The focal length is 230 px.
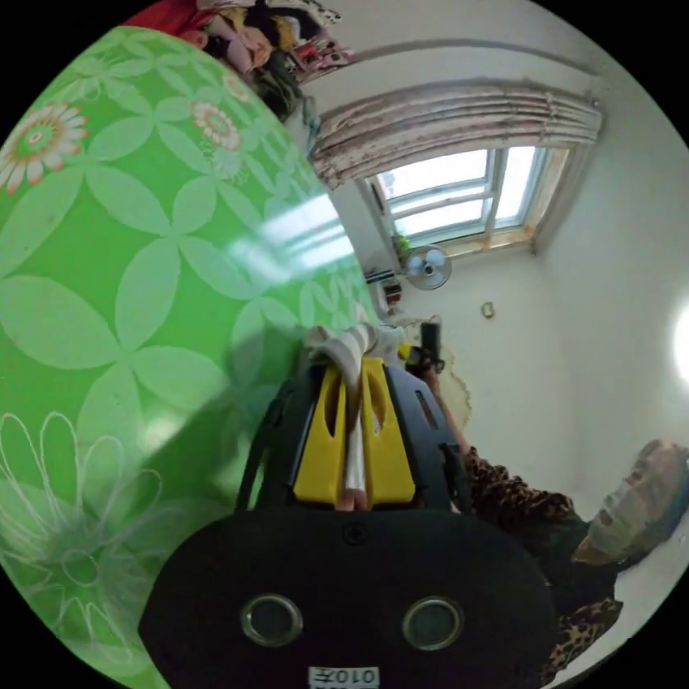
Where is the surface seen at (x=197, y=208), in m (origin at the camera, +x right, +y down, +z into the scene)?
(-0.115, -0.110, 0.141)

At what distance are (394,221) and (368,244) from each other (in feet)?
1.402

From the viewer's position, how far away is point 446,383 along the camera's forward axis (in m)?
2.756

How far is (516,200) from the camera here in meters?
2.157

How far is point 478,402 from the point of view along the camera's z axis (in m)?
2.666

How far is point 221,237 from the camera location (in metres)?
0.165

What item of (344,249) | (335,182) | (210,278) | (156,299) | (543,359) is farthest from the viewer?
(543,359)

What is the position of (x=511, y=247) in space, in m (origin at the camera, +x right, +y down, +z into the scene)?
(2.378, -1.428, 2.610)

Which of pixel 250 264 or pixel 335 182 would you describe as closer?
pixel 250 264

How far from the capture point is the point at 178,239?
4.90 inches

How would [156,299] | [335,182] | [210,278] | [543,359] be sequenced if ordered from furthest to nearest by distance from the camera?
[543,359] > [335,182] > [210,278] > [156,299]

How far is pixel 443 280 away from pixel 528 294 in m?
1.436

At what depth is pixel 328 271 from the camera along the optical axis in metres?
0.394

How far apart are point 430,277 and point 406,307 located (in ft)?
2.751

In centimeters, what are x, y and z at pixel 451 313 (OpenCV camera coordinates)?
(148.3, -43.9, 297.5)

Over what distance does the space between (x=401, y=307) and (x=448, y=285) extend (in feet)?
2.510

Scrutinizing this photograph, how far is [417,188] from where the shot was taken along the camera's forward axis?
2.258m

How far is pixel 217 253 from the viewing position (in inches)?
6.28

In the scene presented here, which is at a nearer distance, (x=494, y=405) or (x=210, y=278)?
(x=210, y=278)

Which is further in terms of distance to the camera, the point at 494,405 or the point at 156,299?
the point at 494,405

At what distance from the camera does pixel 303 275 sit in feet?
0.976

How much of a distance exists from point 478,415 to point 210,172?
3.305 meters

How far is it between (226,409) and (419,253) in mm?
2695
